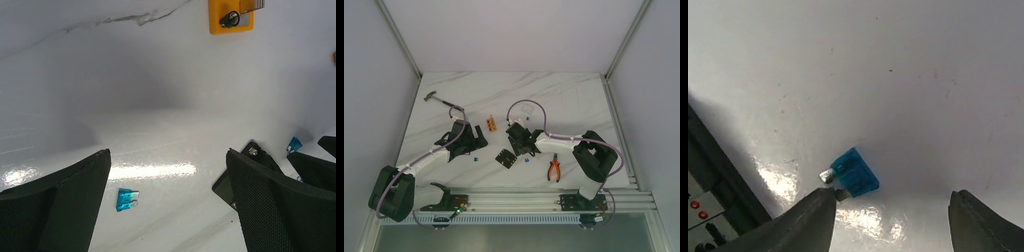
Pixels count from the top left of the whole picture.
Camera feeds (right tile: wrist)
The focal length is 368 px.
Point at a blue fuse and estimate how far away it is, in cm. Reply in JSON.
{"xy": [856, 173], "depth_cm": 14.7}
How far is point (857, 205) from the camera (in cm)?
15.4
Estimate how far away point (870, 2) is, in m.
0.128
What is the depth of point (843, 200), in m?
0.153
